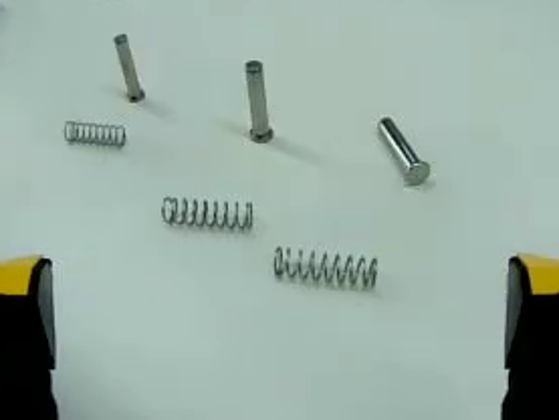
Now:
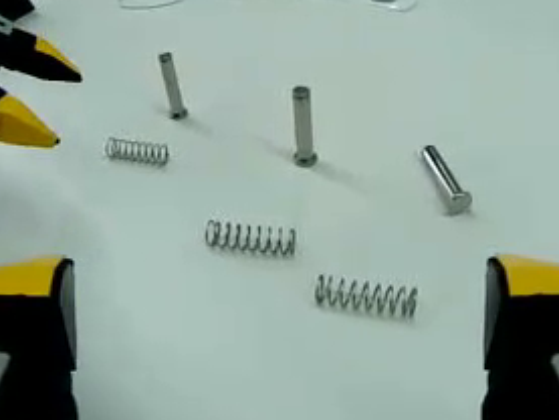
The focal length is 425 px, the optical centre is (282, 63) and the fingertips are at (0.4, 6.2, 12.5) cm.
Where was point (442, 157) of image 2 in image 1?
[399, 130]
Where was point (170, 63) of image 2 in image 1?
[125, 45]
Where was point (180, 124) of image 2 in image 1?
[138, 106]
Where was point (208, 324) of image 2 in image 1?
[168, 301]
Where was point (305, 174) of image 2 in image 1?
[262, 150]
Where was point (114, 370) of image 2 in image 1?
[79, 354]
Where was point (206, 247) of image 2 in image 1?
[164, 224]
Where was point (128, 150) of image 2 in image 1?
[85, 133]
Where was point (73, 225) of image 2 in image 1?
[35, 211]
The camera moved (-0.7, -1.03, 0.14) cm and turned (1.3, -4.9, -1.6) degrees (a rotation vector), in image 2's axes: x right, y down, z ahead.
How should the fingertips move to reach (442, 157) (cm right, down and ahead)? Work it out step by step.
Same point in image 1: (399, 130)
Lens distortion: too large to triangulate
Depth ≈ 28.6 cm
Right of the camera ≈ 11.6 cm
Down from the camera ≈ 6.8 cm
Offset = (right, down, depth) - fingertips = (11.6, 6.8, 28.6) - (0.4, 6.2, 12.5) = (11.2, 0.6, 16.1) cm
Is that point where the fingertips would close? no
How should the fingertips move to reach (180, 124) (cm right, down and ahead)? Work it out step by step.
Same point in image 1: (138, 106)
Lens distortion: small
Without the rotation = (138, 106) rotated by (-1.3, 4.9, 1.6) degrees = (176, 111)
Shift in y = 111 - 124 = -13 px
Pixels from centre = 111 - 63 = 48 px
Depth = (focal length * move down - pixels from centre * move ahead) / shift = (425 * (-1.03) - 48 * 0.14) / (-13) = (-437.75 - 6.72) / (-13) = -444.47 / (-13) = 34.2 cm
Right of the camera ≈ -8.4 cm
Down from the camera ≈ 5.0 cm
Offset = (right, down, depth) - fingertips = (-8.4, 5.0, 34.2) - (0.4, 6.2, 12.5) = (-8.8, -1.2, 21.7) cm
Is that point where the fingertips would close? no
